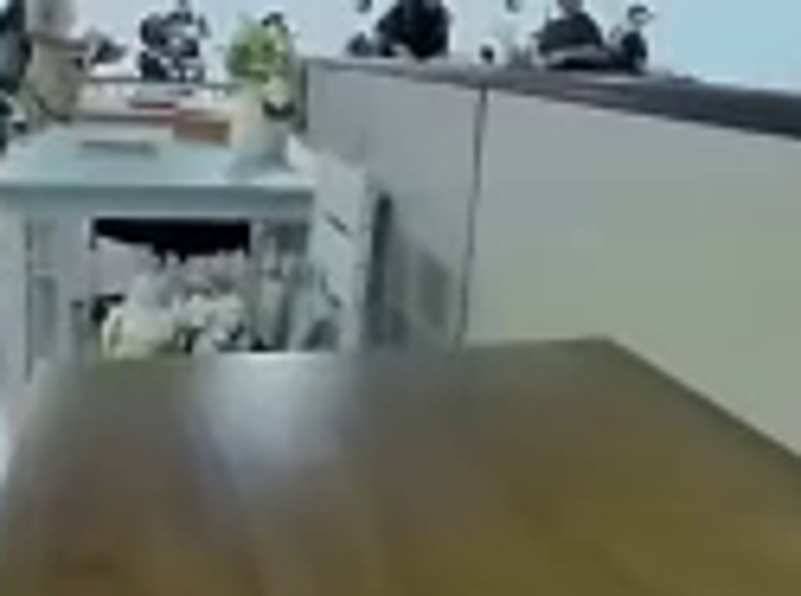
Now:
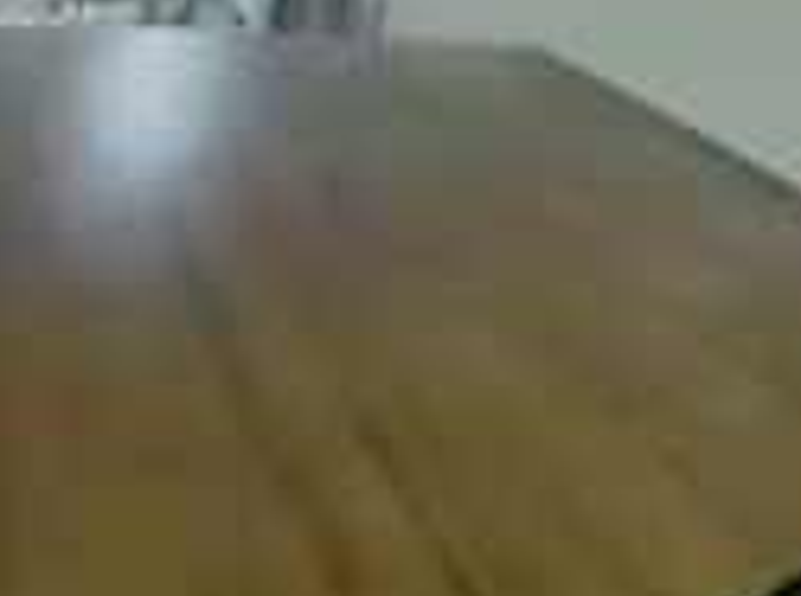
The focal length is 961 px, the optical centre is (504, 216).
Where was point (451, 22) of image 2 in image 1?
[524, 323]
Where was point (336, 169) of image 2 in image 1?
[402, 511]
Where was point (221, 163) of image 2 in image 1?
[300, 511]
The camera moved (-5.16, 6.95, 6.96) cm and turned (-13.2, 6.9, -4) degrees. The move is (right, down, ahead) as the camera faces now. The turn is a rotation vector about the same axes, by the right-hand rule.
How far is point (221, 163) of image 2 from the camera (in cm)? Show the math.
In image 1: (300, 511)
Lens distortion: too large to triangulate
Estimated depth ≈ 54.0 cm
